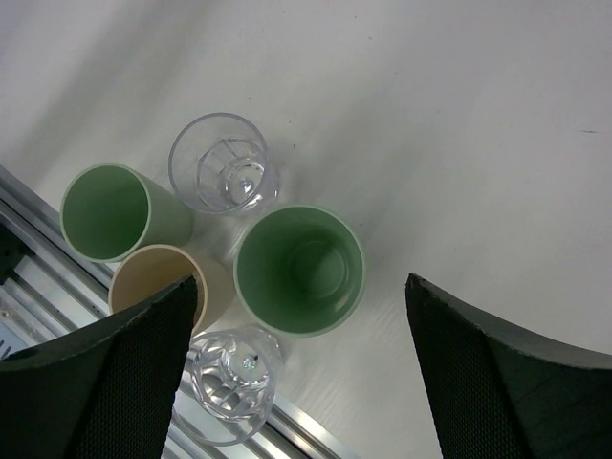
If you reflected this image in a mirror held along its bottom edge, would the reflection show the tan cup at (x=154, y=267) to the left or right of the mint-green cup at (x=298, y=267)? -> left
Suppose the frame were flipped horizontally; would the tan cup at (x=154, y=267) then be leftward of the mint-green cup at (x=298, y=267)? -> no
